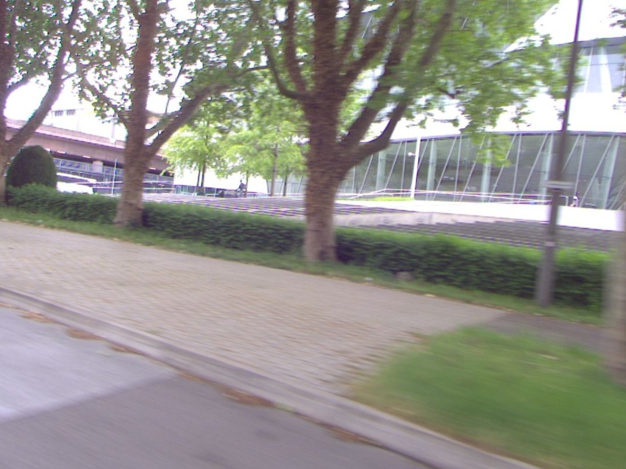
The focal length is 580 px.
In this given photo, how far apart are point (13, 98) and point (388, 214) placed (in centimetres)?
1690

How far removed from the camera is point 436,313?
9.59 metres

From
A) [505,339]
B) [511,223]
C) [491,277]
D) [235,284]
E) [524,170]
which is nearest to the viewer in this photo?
[505,339]

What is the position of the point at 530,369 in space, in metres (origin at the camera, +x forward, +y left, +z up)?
(5.82, -2.12, -1.27)

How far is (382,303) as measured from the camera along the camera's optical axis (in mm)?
10043

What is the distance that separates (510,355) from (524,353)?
389 millimetres

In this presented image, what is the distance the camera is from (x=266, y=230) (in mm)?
16602

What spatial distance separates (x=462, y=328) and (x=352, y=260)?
29.3 ft

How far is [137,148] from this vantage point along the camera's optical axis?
18059 mm

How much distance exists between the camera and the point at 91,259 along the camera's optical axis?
10.8 meters

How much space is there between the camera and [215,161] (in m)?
47.0

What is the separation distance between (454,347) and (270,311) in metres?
2.48

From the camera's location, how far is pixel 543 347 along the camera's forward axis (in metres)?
7.38

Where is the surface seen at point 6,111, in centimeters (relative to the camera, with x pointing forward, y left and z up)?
(2165, 1184, 457)

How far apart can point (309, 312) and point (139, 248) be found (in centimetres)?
834

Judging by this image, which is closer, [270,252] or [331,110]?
[331,110]

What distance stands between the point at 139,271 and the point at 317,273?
483 cm

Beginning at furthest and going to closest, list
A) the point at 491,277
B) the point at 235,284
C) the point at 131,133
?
the point at 131,133 → the point at 491,277 → the point at 235,284

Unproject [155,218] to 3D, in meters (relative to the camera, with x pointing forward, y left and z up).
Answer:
(18.63, 5.17, 0.51)

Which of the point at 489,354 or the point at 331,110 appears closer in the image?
the point at 489,354

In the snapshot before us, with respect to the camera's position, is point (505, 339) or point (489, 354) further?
point (505, 339)

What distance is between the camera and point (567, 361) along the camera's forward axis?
6.71m

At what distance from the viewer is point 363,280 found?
13.3 m
